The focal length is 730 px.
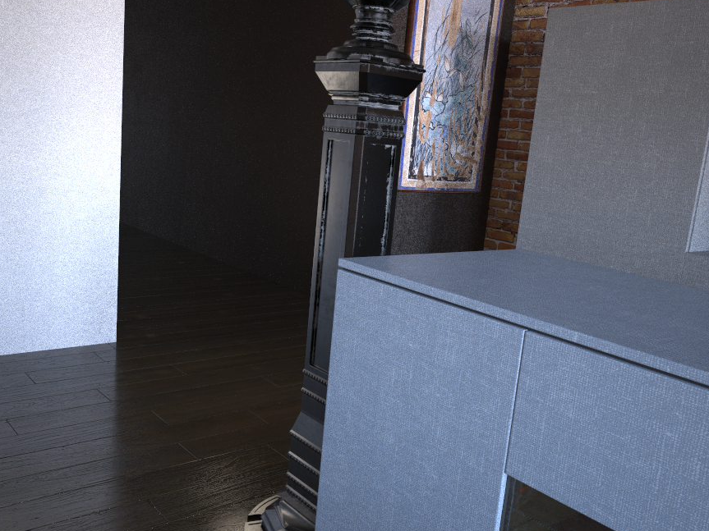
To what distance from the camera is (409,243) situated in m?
4.63

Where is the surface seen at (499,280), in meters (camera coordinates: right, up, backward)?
(0.28, -0.03, -1.43)

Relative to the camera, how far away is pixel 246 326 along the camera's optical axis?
3981 mm

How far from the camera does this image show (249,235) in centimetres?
538

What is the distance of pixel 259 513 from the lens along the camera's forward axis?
2060 mm

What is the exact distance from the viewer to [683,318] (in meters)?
1.24

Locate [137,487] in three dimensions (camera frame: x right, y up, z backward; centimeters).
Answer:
(-65, -67, -216)

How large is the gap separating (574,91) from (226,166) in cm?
283

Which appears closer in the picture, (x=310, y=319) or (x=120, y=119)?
(x=310, y=319)

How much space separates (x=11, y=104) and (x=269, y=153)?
226 centimetres

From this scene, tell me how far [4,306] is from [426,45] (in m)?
2.70

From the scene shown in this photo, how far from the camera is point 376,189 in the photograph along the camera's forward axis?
179cm

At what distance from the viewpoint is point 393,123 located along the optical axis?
1.77 metres

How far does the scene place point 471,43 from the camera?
4.55 meters

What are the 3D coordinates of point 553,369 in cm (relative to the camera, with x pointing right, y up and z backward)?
(31, -16, -111)

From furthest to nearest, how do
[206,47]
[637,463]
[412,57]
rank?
[206,47] → [412,57] → [637,463]

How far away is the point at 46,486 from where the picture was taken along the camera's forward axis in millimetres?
2124

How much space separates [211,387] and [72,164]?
117 cm

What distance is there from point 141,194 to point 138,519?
5.20 metres

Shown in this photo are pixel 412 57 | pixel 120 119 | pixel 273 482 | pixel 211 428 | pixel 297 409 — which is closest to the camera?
pixel 273 482

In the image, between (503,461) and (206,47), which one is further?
(206,47)

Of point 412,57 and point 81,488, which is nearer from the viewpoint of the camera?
point 81,488

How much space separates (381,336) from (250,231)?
4.04m
